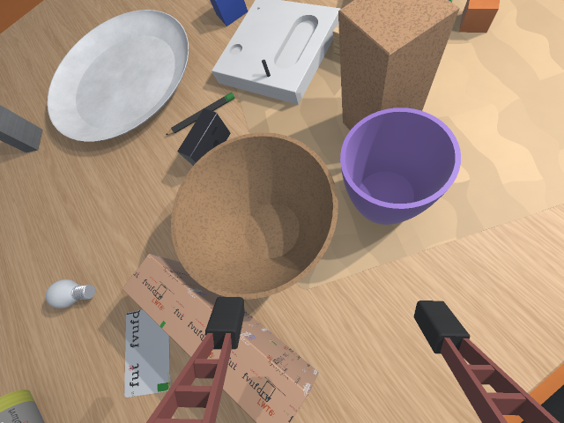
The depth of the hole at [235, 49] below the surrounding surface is 4 mm.
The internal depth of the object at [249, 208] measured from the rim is 76 mm.
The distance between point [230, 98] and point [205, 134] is 86 mm.
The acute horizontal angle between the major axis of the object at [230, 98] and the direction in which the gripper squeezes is 28 degrees.
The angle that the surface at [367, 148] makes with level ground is 82 degrees.
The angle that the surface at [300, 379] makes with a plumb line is 0 degrees.
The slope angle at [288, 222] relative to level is 0 degrees.
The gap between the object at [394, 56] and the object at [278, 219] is 66 mm.
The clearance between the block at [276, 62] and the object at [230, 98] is 12 mm.
